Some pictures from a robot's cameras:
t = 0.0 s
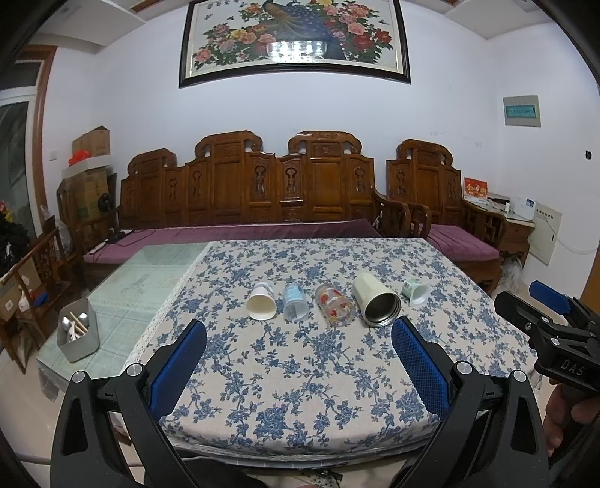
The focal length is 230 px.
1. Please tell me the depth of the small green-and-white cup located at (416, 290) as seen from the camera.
54.1 cm
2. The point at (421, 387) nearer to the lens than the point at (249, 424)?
Yes
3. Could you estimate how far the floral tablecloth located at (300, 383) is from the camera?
36.3 cm
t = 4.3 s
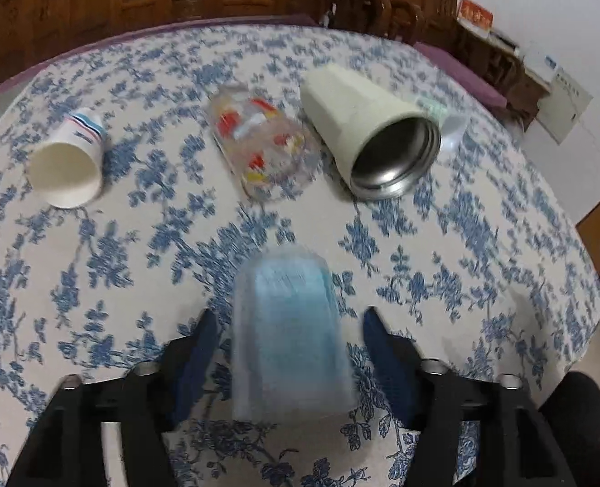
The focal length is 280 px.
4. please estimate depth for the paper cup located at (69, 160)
15.7 cm
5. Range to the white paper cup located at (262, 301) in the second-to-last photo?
51.2 cm
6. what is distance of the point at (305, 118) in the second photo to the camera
29.2 cm
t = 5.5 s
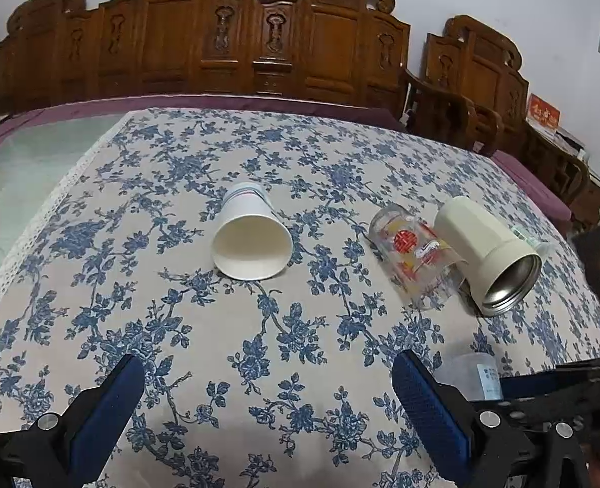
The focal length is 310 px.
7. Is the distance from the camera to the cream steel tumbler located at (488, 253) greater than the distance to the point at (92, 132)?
No
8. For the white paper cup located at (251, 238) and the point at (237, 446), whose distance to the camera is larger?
The white paper cup located at (251, 238)
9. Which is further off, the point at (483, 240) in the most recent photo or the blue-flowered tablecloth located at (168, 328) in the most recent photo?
The point at (483, 240) in the most recent photo
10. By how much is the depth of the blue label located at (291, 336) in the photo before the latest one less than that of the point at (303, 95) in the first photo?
126.6 cm
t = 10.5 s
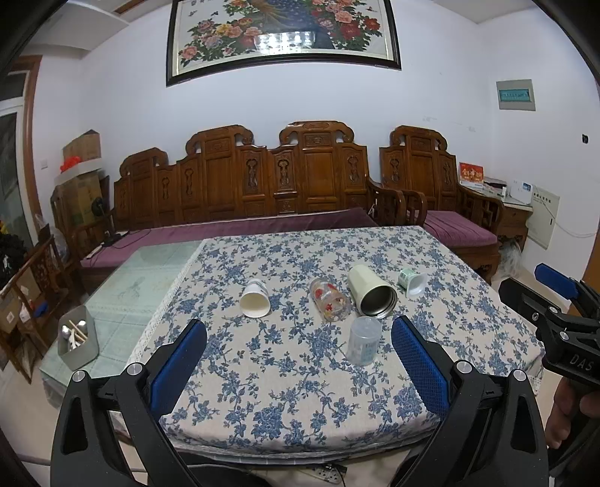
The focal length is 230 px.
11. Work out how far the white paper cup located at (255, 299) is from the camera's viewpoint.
50.3 cm
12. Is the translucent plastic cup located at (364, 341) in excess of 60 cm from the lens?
No
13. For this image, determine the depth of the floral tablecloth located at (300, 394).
33.8 cm
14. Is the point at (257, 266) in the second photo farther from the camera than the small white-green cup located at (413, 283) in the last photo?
No
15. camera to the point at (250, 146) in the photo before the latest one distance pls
50.1 cm
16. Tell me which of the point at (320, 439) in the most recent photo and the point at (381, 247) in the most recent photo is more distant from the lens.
The point at (381, 247) in the most recent photo
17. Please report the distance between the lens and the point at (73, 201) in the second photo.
18.3 cm
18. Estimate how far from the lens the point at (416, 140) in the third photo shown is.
71.1 cm
